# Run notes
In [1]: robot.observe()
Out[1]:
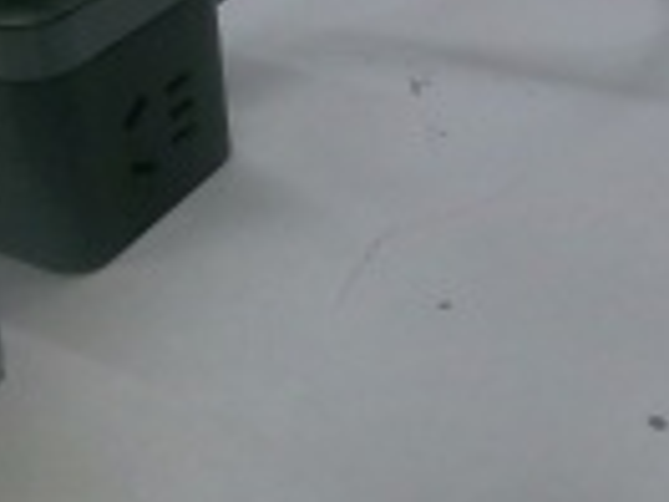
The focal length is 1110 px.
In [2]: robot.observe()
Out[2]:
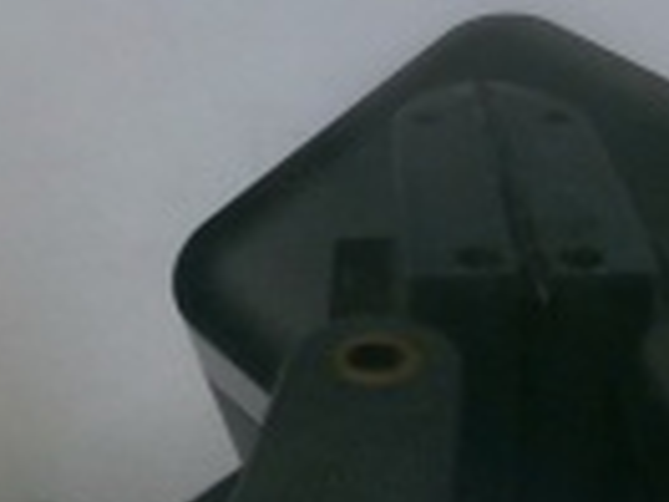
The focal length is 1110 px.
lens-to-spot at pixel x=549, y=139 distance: 9 centimeters
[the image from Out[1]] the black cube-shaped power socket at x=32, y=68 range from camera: 20 centimeters
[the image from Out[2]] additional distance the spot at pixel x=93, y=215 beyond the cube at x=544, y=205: 12 centimeters
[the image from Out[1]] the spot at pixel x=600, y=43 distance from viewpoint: 30 centimeters
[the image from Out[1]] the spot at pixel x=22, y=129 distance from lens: 21 centimeters
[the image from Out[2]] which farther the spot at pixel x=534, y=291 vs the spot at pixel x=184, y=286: the spot at pixel x=184, y=286
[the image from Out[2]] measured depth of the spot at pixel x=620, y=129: 10 centimeters
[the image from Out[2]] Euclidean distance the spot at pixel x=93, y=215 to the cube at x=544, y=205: 13 centimeters
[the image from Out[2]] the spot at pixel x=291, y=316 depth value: 9 centimeters
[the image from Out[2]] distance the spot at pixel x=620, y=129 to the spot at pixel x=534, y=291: 3 centimeters
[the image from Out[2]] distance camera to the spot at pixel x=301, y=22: 23 centimeters
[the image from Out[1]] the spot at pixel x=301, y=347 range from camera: 21 centimeters
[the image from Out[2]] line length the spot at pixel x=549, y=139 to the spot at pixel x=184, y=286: 4 centimeters
